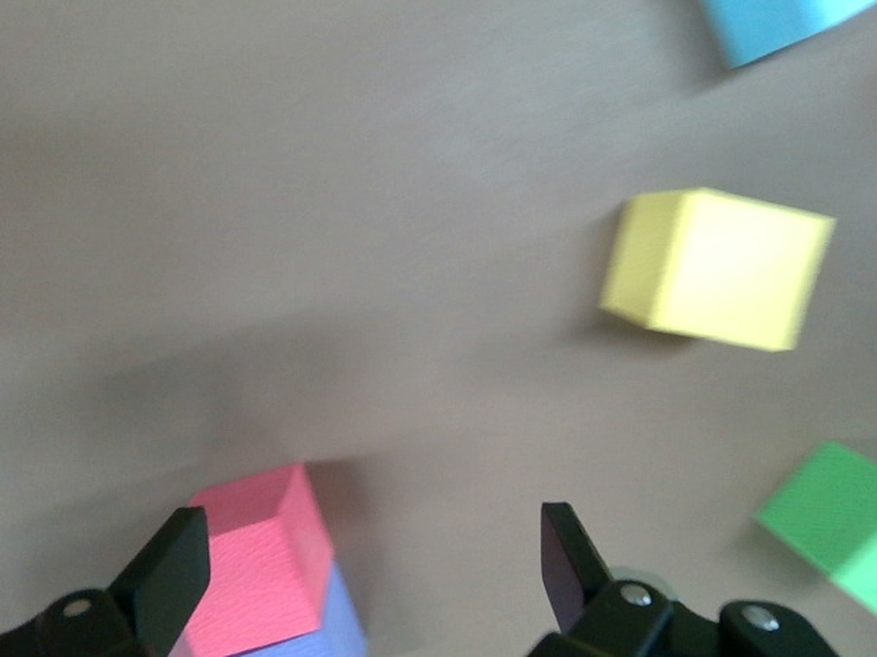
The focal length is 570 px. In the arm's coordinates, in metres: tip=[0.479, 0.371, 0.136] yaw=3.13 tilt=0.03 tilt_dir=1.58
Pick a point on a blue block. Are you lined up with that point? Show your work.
Blue block: at (768, 3)
Going straight down, the gripper lands at: (389, 382)
Gap right in the picture ~ 0.173 m
Gap up in the picture ~ 0.181 m
Picture right, in the arm's axes = (cos(yaw), sin(yaw)) = (cos(3.13), sin(3.13)) = (-1.000, 0.012)
Picture up, in the arm's axes = (-sin(yaw), cos(yaw)) = (-0.012, -1.000)
Move = gap right * picture right + gap up * picture up = 0.173 * (-1.000, 0.012) + 0.181 * (-0.012, -1.000) = (-0.175, -0.179) m
Goal = tip + move = (0.479, 0.371) + (-0.175, -0.179) = (0.304, 0.192) m
Distance to move = sqrt((-0.175)**2 + (-0.179)**2) = 0.250 m
Lined up (within 0.02 m)? 0.250 >= 0.02, so no
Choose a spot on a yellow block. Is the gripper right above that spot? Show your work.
Yellow block: at (709, 263)
Going straight down, the gripper lands at: (389, 382)
Gap right in the picture ~ 0.143 m
Gap up in the picture ~ 0.066 m
Picture right, in the arm's axes = (cos(yaw), sin(yaw)) = (cos(3.13), sin(3.13)) = (-1.000, 0.012)
Picture up, in the arm's axes = (-sin(yaw), cos(yaw)) = (-0.012, -1.000)
Move = gap right * picture right + gap up * picture up = 0.143 * (-1.000, 0.012) + 0.066 * (-0.012, -1.000) = (-0.144, -0.064) m
Goal = tip + move = (0.479, 0.371) + (-0.144, -0.064) = (0.335, 0.307) m
Distance to move = sqrt((-0.144)**2 + (-0.064)**2) = 0.158 m
Lined up (within 0.02 m)? 0.158 >= 0.02, so no
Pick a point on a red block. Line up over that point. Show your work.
Red block: at (271, 543)
Going straight down, the gripper lands at: (389, 382)
Gap right in the picture ~ -0.051 m
Gap up in the picture ~ -0.057 m
Picture right, in the arm's axes = (cos(yaw), sin(yaw)) = (cos(3.13), sin(3.13)) = (-1.000, 0.012)
Picture up, in the arm's axes = (-sin(yaw), cos(yaw)) = (-0.012, -1.000)
Move = gap right * picture right + gap up * picture up = -0.051 * (-1.000, 0.012) + (-0.057) * (-0.012, -1.000) = (0.052, 0.056) m
Goal = tip + move = (0.479, 0.371) + (0.052, 0.056) = (0.531, 0.427) m
Distance to move = sqrt(0.052**2 + 0.056**2) = 0.076 m
Already lined up (within 0.02 m)? 0.076 >= 0.02, so no
